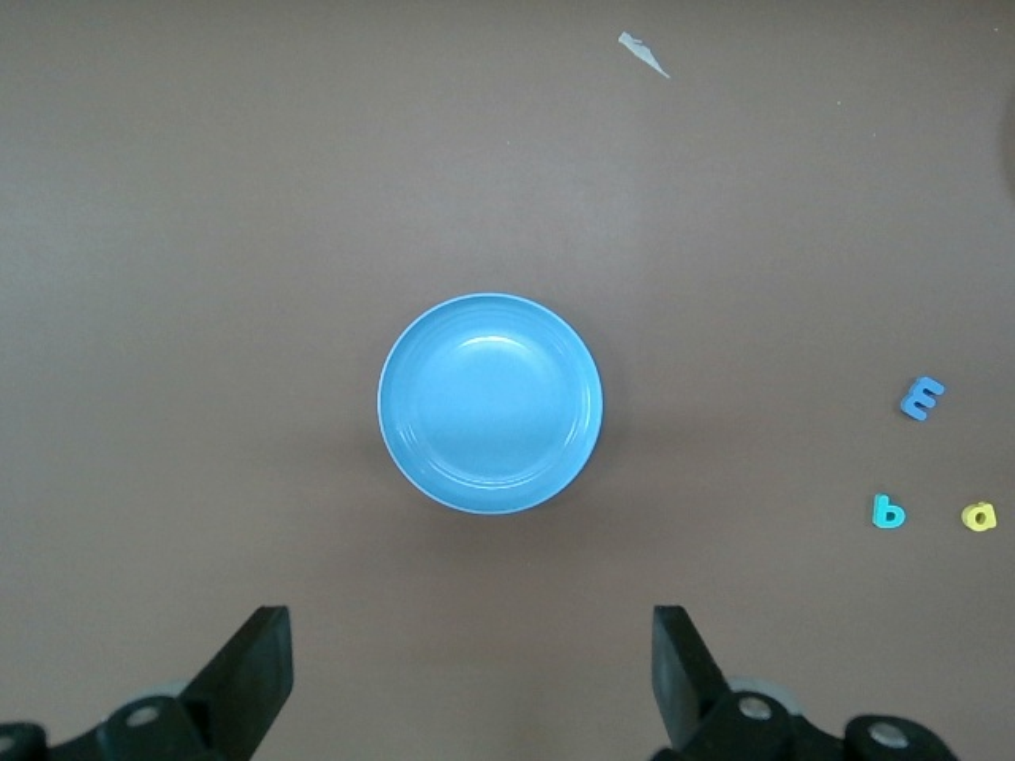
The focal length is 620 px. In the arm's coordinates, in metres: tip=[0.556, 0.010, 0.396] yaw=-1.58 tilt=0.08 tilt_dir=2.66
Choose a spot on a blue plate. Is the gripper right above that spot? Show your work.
Blue plate: at (492, 392)
Going straight down, the gripper lands at: (517, 385)
Error right in the image ≈ -0.023 m
Error up in the image ≈ -0.006 m
Image right, in the arm's axes = (cos(yaw), sin(yaw)) = (cos(-1.58), sin(-1.58)) = (-0.009, -1.000)
Image up, in the arm's axes = (-sin(yaw), cos(yaw)) = (1.000, -0.009)
Move = error right · image right + error up · image up = -0.023 · (-0.009, -1.000) + (-0.006) · (1.000, -0.009) = (-0.006, 0.023) m
Target = tip + move = (0.556, 0.010) + (-0.006, 0.023) = (0.550, 0.033) m
Length of the move = √((-0.006)² + 0.023²) = 0.024 m
Lined up (within 0.02 m)? 0.024 ≥ 0.02, so no
